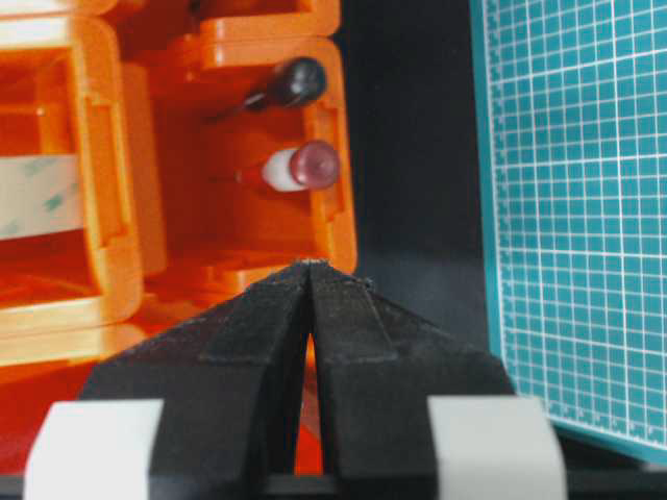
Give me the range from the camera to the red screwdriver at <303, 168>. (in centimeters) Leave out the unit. 25.8
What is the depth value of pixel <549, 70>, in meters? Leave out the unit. 0.374
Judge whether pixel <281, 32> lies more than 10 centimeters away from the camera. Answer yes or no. yes
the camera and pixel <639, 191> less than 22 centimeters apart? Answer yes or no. no
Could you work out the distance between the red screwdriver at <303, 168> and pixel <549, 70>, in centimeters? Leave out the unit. 19.2
